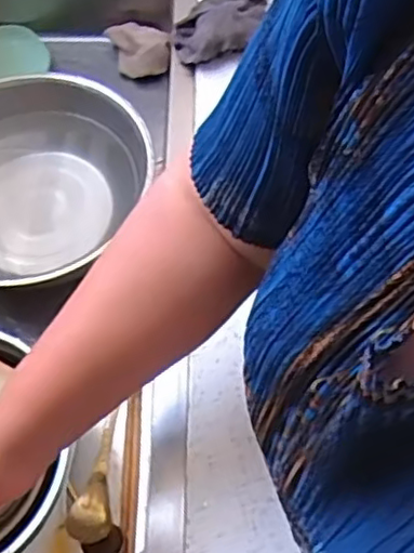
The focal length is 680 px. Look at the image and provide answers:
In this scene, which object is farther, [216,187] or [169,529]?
[169,529]

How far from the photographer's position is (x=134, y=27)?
94.9 centimetres

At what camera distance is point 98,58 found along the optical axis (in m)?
0.99

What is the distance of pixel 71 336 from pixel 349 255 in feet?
0.67

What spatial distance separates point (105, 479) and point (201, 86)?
0.41 meters

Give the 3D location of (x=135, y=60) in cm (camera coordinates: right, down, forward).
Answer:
(-10.4, -31.7, 95.8)

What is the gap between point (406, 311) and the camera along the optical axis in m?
0.24

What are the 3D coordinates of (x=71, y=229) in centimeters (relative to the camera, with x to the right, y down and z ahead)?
(-16.8, -5.9, 82.9)

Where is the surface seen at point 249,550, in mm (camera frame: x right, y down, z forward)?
(28, 183, 489)

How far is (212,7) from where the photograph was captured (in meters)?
0.71

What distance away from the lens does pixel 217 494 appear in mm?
505

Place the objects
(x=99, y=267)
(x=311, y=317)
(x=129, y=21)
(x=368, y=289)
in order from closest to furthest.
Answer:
(x=368, y=289) < (x=311, y=317) < (x=99, y=267) < (x=129, y=21)

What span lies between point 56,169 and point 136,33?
25.1 cm

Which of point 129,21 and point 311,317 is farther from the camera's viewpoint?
point 129,21

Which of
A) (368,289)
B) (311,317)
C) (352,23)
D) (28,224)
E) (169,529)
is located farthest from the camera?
(28,224)

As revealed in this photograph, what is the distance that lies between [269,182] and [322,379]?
3.97 inches

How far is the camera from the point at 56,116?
2.778 ft

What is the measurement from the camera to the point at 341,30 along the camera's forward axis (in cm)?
22.8

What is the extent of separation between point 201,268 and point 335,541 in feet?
0.53

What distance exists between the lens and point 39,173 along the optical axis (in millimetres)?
846

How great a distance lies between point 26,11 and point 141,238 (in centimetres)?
75.1

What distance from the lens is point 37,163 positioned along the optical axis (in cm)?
84.9

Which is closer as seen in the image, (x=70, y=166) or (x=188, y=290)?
(x=188, y=290)
